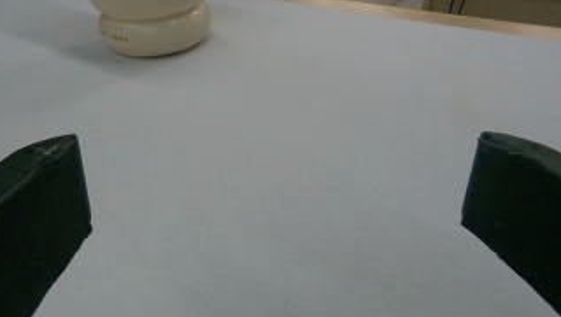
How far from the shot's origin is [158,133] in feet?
0.781

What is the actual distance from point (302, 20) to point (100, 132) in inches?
9.86

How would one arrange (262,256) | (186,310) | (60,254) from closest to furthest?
(60,254) < (186,310) < (262,256)

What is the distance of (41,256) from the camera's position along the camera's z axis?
0.070 metres

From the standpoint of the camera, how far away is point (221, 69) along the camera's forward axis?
0.312 m

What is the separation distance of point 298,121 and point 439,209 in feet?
0.327

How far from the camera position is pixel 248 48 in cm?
34.6

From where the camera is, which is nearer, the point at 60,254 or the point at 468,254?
the point at 60,254

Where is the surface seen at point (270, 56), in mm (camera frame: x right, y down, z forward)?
(-9, -88, 330)

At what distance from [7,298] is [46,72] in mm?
309

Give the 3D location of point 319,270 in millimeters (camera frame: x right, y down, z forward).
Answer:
(16, 47, 161)

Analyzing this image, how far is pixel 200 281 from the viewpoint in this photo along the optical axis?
15.6cm

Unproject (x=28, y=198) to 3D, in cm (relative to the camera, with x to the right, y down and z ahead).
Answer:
(-4.6, 0.7, 6.6)

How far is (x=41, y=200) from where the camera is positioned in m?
0.069

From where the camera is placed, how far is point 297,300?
15.0cm

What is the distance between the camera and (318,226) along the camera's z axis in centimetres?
18.0

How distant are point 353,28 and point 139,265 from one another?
308 millimetres

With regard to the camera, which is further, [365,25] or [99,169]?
[365,25]

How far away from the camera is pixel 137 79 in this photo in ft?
0.976

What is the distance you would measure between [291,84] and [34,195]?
0.237m

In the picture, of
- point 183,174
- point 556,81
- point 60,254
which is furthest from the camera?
point 556,81

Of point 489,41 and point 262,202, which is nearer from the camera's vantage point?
point 262,202

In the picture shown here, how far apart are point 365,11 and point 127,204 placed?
1.298 feet
